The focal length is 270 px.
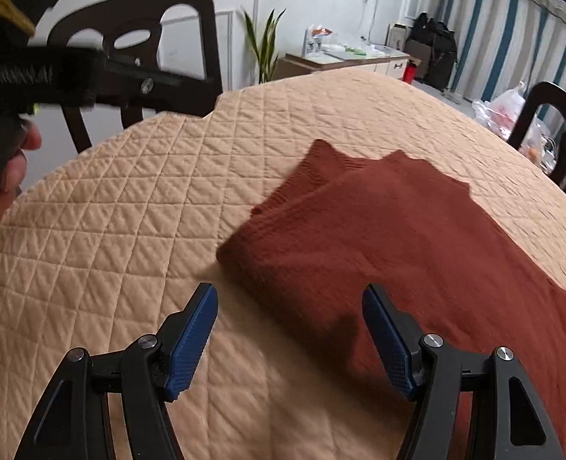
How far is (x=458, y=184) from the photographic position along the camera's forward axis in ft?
0.671

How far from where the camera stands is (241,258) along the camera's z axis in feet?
0.444

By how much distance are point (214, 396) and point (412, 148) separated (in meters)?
0.285

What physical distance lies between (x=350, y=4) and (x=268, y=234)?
238.8 cm

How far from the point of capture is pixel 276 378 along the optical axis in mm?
116

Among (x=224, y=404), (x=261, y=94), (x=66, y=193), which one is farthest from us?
(x=261, y=94)

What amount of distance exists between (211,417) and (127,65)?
0.155 m

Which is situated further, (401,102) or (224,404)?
(401,102)

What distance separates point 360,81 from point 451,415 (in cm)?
46.0

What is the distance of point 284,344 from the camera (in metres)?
0.127

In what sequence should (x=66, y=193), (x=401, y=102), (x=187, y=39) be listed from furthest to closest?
(x=187, y=39)
(x=401, y=102)
(x=66, y=193)

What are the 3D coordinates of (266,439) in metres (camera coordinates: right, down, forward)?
(-0.008, 0.098, 0.095)

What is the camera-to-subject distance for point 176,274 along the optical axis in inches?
5.79

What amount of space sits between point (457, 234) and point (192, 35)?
4.711 ft

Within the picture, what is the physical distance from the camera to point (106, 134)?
1053 mm

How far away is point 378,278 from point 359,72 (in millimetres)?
441

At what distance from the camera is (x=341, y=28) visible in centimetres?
168.4

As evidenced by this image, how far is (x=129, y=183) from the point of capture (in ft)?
0.622

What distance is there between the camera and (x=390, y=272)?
0.136 m

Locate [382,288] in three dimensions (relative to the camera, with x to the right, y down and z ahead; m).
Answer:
(0.042, 0.025, 0.105)

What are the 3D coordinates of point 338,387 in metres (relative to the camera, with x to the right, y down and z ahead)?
(0.027, 0.078, 0.113)

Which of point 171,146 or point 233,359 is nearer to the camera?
point 233,359

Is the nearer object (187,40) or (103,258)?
(103,258)
